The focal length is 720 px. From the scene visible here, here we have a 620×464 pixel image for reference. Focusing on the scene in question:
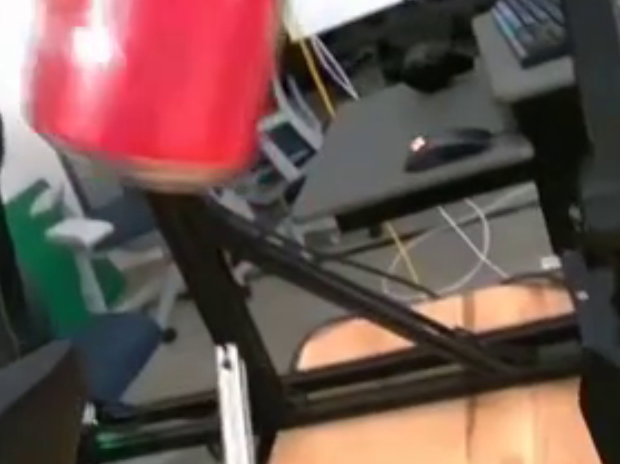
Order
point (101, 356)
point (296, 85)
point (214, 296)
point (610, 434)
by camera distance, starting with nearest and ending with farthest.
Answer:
point (610, 434)
point (214, 296)
point (101, 356)
point (296, 85)

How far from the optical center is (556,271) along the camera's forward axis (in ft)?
2.608

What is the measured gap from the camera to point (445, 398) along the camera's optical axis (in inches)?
26.59

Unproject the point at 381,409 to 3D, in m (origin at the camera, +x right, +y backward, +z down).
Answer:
(0.068, -0.694, 0.171)

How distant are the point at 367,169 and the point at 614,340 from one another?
0.592 m

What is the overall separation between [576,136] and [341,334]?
44.0cm

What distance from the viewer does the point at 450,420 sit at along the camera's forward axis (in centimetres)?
64.5

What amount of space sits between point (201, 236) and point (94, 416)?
0.317 m

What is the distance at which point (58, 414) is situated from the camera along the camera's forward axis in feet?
0.303

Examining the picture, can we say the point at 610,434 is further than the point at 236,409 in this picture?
No

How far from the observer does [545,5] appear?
1.218 metres

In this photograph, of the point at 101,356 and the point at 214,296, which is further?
the point at 101,356

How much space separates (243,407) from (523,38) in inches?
28.47

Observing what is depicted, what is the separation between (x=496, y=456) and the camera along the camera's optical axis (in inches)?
23.02

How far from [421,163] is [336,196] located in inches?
5.34

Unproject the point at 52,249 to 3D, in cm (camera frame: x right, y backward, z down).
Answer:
(-79.1, -217.9, 5.5)

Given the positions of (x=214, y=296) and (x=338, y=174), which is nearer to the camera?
(x=214, y=296)

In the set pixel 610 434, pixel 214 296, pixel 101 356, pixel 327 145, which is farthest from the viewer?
pixel 101 356

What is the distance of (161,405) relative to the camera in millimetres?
812

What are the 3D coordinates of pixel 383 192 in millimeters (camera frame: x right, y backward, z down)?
(105, -1056, -57)

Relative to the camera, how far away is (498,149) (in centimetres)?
102.9

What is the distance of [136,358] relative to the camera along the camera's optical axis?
1.899 metres

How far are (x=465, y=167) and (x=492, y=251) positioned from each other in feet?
5.366
